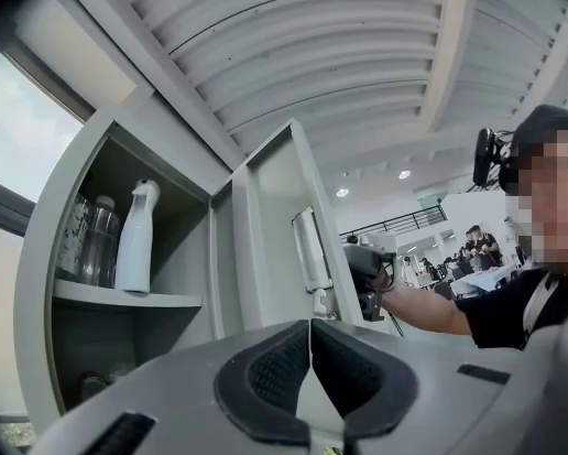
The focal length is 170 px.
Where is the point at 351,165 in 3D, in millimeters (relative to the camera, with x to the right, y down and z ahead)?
(652, -626, 1527)

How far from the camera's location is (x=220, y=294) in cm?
28.9

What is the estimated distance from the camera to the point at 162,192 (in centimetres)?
32.3

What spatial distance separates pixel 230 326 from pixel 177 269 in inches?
8.22

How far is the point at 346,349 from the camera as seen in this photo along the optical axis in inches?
2.54

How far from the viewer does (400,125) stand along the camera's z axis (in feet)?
4.348

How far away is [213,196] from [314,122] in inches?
53.63

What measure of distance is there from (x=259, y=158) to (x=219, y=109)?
1235mm

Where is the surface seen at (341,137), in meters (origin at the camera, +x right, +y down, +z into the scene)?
(0.544, -0.910, 1.498)

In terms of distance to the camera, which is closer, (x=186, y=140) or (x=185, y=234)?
(x=185, y=234)

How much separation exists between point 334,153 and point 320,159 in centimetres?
13.7

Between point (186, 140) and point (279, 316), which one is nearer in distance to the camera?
point (279, 316)

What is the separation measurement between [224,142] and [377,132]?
140.0 centimetres

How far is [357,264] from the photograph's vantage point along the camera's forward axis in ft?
0.548

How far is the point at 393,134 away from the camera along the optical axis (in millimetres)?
1326

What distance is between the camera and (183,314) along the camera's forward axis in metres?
0.307

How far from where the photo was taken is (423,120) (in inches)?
46.98

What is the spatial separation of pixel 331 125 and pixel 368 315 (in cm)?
161.6

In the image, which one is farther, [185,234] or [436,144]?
[436,144]

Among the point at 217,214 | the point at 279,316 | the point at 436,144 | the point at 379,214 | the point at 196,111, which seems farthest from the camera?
the point at 379,214

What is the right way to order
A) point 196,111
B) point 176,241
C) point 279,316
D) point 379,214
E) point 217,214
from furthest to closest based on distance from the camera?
point 379,214, point 196,111, point 176,241, point 217,214, point 279,316

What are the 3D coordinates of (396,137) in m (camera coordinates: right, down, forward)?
(1.059, -0.918, 1.311)

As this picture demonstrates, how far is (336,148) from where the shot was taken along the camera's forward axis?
1492 mm
